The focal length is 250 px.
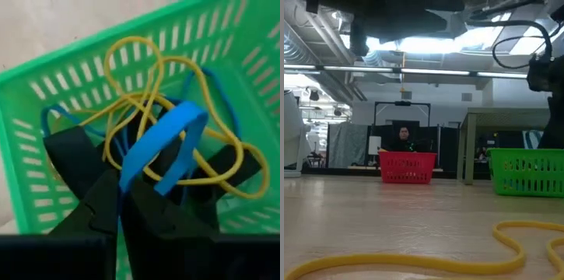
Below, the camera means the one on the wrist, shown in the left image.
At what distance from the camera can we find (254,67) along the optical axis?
0.160 meters

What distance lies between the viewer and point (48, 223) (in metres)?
0.110

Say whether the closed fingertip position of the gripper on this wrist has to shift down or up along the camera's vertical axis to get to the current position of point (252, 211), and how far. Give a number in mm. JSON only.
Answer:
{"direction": "down", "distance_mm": 20}

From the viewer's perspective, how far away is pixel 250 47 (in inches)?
6.14

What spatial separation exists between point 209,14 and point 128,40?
0.138 ft

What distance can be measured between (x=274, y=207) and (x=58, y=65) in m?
0.134

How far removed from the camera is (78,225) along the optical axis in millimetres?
59

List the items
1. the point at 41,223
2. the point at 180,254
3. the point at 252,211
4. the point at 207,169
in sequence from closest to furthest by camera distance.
the point at 180,254 → the point at 41,223 → the point at 207,169 → the point at 252,211

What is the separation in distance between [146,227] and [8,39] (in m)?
0.184

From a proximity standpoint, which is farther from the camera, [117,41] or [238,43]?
[238,43]

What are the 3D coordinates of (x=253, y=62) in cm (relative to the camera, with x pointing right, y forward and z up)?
(6.4, 15.9, 4.5)

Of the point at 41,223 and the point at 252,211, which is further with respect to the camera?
the point at 252,211

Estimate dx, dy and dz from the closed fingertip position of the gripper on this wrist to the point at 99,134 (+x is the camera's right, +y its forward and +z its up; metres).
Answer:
(-0.017, 0.044, 0.022)

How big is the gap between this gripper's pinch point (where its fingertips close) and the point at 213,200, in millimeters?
48

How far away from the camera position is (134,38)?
122 mm

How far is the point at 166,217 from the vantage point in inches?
2.68

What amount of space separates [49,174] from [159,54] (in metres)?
0.085

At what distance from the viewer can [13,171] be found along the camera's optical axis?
0.099m

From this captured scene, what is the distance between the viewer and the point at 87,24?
18.3 centimetres

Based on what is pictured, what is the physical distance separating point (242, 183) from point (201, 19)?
0.291ft

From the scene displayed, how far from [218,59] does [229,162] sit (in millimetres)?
71

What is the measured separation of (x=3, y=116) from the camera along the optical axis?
10.7cm

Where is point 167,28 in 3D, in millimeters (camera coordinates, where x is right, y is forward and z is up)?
(13, 126, 54)

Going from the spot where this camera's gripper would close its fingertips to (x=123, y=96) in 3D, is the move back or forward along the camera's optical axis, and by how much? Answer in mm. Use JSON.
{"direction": "forward", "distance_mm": 30}

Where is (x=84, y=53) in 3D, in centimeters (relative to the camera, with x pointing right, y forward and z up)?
(-2.7, 11.8, 4.1)

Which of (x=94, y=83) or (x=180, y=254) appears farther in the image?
(x=94, y=83)

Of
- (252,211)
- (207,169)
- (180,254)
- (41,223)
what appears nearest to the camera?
(180,254)
